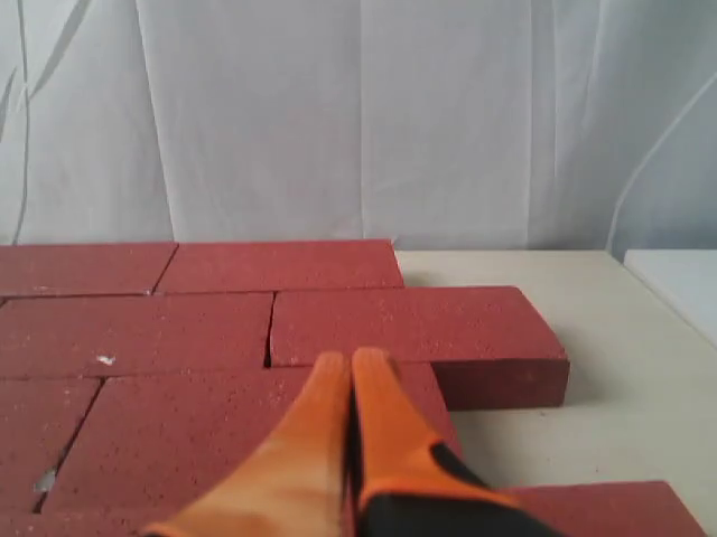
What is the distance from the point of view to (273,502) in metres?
0.06

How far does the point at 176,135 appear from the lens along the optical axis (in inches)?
26.68

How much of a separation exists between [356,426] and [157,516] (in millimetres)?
250

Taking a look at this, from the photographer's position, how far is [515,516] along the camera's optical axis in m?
0.06

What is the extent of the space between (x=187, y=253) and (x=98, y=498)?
1.045 feet

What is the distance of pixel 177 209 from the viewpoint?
0.72 m

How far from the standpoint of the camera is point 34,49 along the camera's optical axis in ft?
2.07

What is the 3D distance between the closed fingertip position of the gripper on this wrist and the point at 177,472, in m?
0.25

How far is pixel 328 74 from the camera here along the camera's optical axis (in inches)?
25.70

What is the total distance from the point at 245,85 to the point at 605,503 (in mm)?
551

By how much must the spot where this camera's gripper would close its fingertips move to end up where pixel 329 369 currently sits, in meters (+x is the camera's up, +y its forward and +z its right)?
(0.008, -0.016, -0.005)

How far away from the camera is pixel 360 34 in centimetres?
63.6

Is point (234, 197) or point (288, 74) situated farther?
point (234, 197)

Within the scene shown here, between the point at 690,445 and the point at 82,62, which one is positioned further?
the point at 82,62

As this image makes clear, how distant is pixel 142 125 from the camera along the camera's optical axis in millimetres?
671

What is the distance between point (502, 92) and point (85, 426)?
55.7 centimetres

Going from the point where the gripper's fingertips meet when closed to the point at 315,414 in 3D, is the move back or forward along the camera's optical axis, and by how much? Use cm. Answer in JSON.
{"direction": "back", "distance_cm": 3.2}

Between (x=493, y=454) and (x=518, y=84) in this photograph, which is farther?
(x=518, y=84)

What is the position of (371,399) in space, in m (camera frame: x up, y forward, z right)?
(-0.026, 0.094, 0.002)

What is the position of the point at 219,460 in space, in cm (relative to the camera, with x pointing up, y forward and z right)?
(-12.8, 33.1, -8.2)

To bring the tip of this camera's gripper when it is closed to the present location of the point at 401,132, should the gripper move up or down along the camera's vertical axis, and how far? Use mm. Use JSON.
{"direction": "up", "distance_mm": 172}

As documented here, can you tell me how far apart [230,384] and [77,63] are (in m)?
0.46

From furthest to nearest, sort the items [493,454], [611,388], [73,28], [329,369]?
[73,28]
[611,388]
[493,454]
[329,369]

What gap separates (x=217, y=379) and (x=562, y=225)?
526 mm

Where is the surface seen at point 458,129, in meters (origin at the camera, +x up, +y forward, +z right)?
(0.144, 0.686, 0.126)

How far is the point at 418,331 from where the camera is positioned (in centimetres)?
45.9

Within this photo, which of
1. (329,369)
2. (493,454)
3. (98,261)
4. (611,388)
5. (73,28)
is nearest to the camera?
(329,369)
